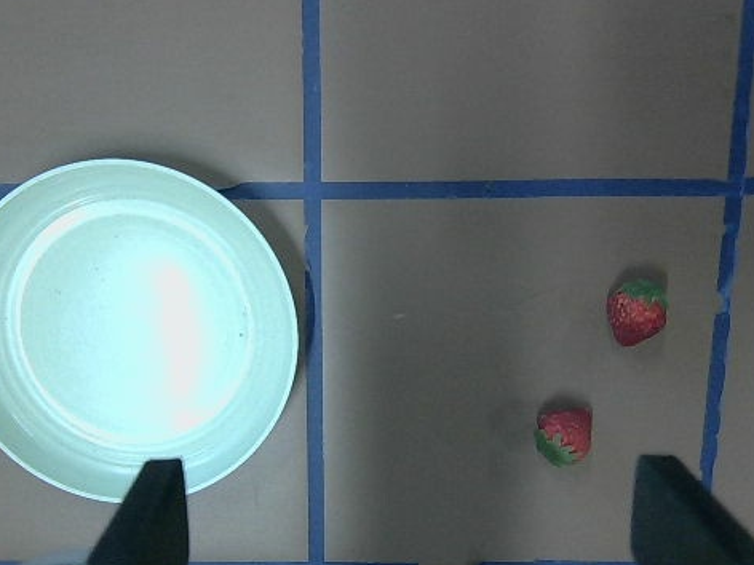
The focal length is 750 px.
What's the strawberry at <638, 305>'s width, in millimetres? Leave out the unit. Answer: 31
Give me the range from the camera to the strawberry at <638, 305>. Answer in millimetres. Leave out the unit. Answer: 404
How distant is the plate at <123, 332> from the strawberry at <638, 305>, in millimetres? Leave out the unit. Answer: 290
